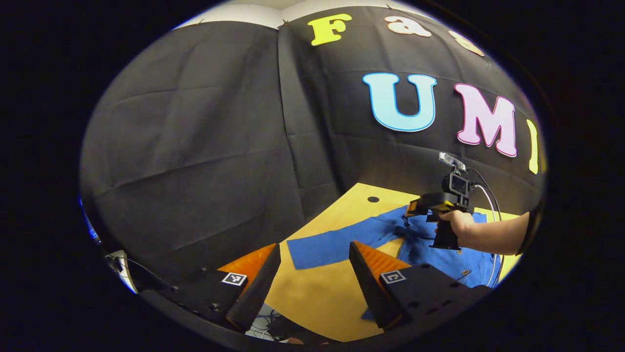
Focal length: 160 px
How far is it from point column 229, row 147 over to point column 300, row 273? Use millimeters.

~649 mm

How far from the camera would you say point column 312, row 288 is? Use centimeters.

~28.1 cm

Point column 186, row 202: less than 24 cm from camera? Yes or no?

no

